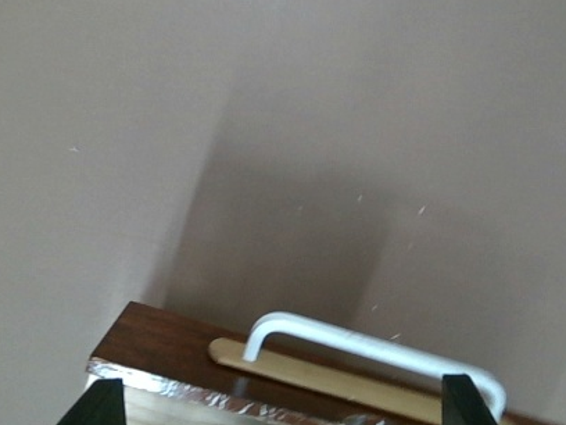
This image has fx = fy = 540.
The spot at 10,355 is 0.0 in above the floor.
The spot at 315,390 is 6.5 in above the floor.
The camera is 17.4 in above the floor.
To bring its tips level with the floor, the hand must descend 11.7 in.
